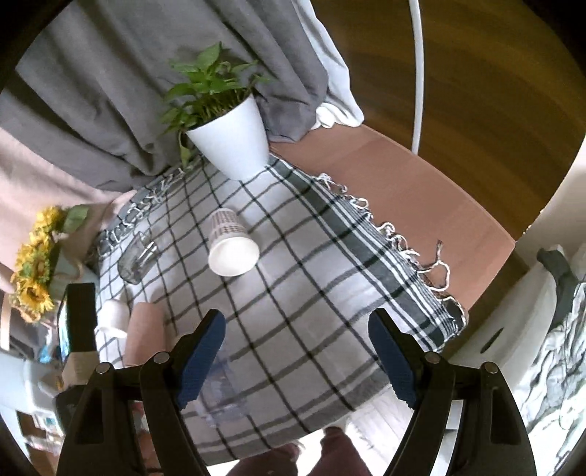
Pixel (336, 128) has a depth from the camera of 0.45 m.
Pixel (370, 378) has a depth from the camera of 0.22 m.
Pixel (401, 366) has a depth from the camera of 0.07 m.
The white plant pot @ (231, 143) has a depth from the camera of 0.35 m.
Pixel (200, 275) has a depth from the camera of 0.36 m.
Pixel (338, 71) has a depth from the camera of 0.35 m.
